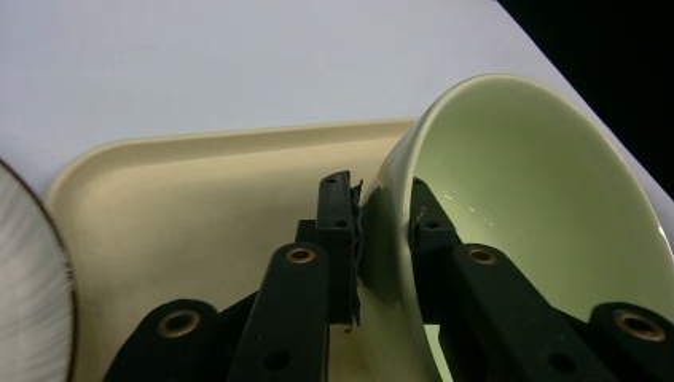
1. What's the camera's distance to the green bowl at 526,207?
[a] 183 millimetres
[b] 127 millimetres
a
2. What's the camera's distance to the spot at 311,274?
[a] 66 millimetres
[b] 261 millimetres
[c] 132 millimetres
a
3. What's the camera's distance to the spot at 120,177?
[a] 494 millimetres
[b] 150 millimetres
[c] 272 millimetres
b
